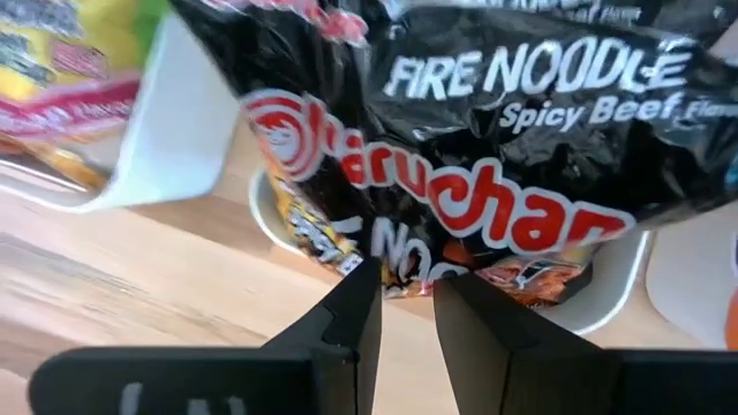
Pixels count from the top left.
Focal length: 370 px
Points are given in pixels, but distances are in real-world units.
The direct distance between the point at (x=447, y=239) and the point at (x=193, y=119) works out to 6.2 in.
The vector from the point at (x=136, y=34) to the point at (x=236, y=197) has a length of 4.2 in.
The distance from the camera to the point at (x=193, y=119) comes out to 7.5 in.
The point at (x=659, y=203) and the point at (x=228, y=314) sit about 9.0 in from each other.
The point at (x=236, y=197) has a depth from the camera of 9.2 in.
